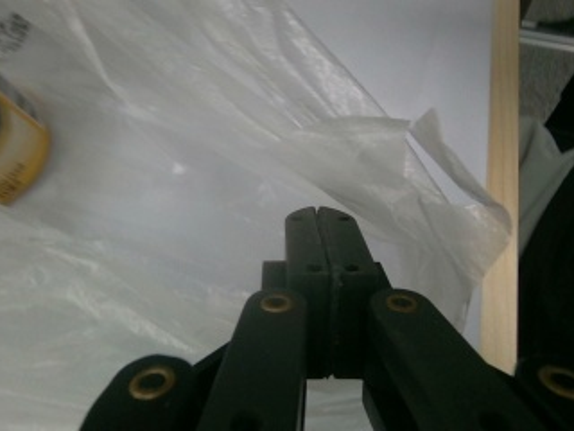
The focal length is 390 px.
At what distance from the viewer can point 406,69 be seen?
0.704 feet

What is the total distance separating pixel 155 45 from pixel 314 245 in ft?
0.527

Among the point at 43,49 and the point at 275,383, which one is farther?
the point at 43,49

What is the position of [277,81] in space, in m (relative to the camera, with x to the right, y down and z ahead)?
(-0.005, -0.066, 0.193)

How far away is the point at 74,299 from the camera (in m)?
0.159

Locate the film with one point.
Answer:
[400, 169]

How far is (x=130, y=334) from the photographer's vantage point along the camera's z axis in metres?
0.155

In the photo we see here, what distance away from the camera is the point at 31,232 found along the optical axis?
0.545 feet

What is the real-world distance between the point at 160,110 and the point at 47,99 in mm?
58

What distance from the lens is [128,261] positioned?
0.542ft

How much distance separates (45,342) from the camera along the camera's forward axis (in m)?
0.156

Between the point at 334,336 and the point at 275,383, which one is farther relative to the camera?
the point at 334,336

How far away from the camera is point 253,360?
5.8cm

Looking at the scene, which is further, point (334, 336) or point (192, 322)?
point (192, 322)

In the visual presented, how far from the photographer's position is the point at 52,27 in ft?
0.666

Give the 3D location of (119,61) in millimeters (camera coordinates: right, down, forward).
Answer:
(-87, -79, 198)

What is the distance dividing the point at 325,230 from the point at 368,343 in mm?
35

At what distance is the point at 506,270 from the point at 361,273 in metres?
0.125
